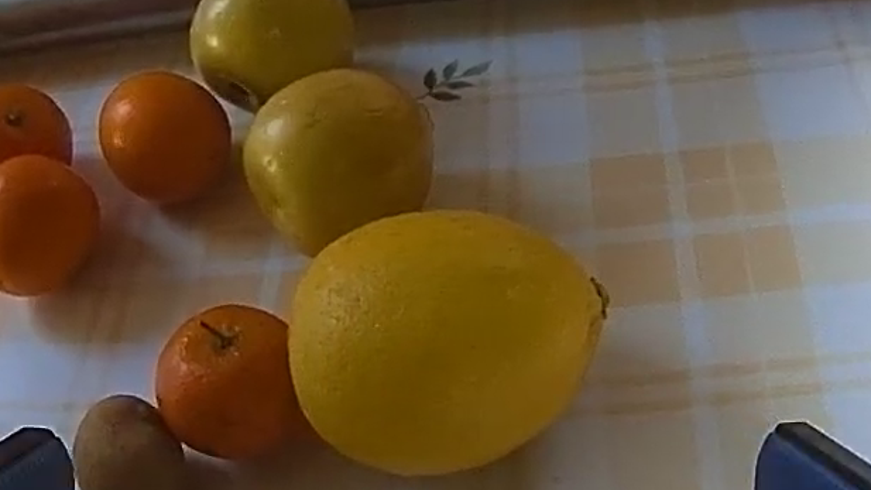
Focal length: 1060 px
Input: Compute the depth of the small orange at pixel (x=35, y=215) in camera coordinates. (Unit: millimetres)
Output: approx. 270 mm
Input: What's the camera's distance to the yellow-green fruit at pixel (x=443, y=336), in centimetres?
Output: approx. 19.6 cm
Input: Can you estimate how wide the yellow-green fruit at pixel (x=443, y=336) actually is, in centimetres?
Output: approx. 5.9 cm
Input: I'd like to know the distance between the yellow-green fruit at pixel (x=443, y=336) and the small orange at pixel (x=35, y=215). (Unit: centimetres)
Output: approx. 13.1 cm
